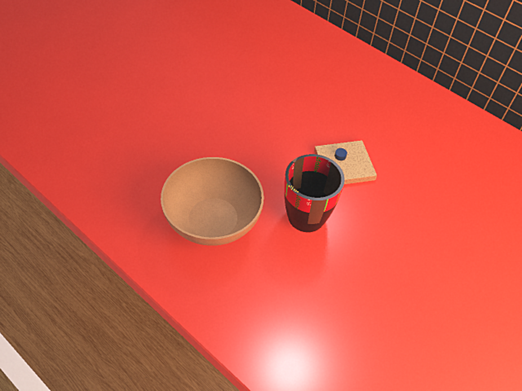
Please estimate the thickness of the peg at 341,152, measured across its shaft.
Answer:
Roughly 0.018 meters
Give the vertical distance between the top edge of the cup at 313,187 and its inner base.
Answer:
Roughly 0.088 meters
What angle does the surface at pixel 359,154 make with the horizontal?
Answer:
Roughly 0 degrees
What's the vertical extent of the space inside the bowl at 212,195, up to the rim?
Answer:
Roughly 0.051 meters
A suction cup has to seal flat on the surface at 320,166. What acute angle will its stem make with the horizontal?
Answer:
Roughly 2 degrees
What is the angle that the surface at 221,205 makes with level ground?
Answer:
Roughly 0 degrees
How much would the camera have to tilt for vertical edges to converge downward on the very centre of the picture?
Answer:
Roughly 37 degrees
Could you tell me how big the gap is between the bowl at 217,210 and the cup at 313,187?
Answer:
Roughly 0.028 meters
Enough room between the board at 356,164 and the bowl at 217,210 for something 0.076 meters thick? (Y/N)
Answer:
Y
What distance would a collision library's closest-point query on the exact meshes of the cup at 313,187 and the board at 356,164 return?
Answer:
Roughly 0.035 meters
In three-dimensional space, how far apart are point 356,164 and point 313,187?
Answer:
Roughly 0.097 meters
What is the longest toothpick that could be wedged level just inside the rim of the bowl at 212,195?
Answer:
Roughly 0.130 meters
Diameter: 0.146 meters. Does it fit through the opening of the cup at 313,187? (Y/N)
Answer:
N
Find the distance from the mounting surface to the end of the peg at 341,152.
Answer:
Roughly 0.009 meters
